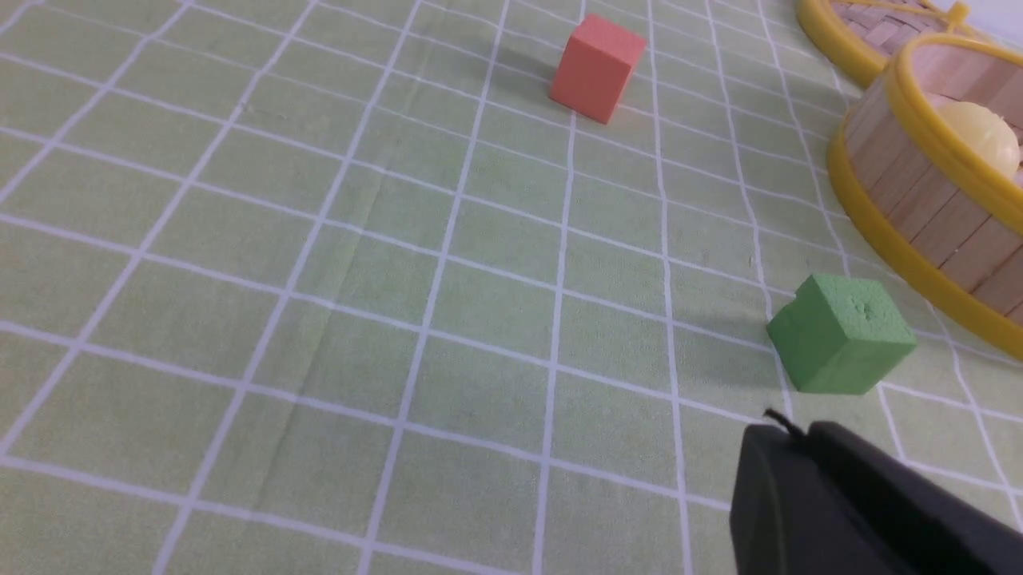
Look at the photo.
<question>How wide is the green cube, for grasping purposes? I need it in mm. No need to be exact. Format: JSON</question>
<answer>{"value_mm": 53}</answer>
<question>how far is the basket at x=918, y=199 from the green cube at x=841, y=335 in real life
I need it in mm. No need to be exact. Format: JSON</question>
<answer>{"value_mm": 132}</answer>
